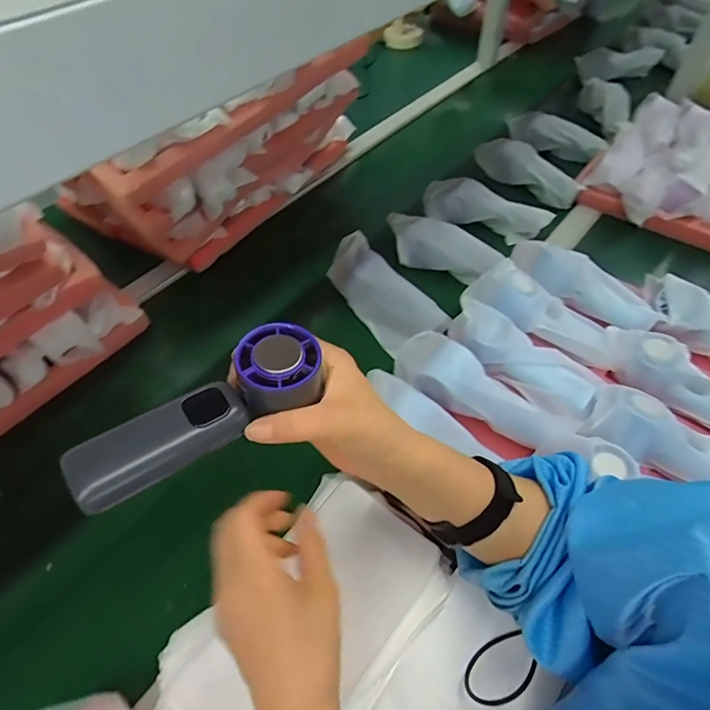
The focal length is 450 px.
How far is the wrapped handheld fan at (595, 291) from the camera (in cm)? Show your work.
Edges: (524, 241), (640, 329)
Physical size: about 18.3 cm
Apparent size = sqrt((640 - 524)^2 + (329 - 241)^2) = 146 px
Depth = focal length * physical size / apparent size = 450 * 18.3 / 146 = 56.4 cm
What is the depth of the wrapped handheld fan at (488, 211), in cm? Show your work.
Edges: (425, 189), (541, 229)
Physical size: about 19.9 cm
Apparent size = sqrt((541 - 425)^2 + (229 - 189)^2) = 123 px
Depth = focal length * physical size / apparent size = 450 * 19.9 / 123 = 72.8 cm
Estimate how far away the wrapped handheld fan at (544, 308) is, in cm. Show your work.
Edges: (466, 289), (611, 366)
Physical size: about 19.8 cm
Apparent size = sqrt((611 - 466)^2 + (366 - 289)^2) = 164 px
Depth = focal length * physical size / apparent size = 450 * 19.8 / 164 = 54.3 cm
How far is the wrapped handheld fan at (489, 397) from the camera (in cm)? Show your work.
Edges: (403, 343), (550, 441)
Physical size: about 19.0 cm
Apparent size = sqrt((550 - 403)^2 + (441 - 343)^2) = 177 px
Depth = focal length * physical size / apparent size = 450 * 19.0 / 177 = 48.3 cm
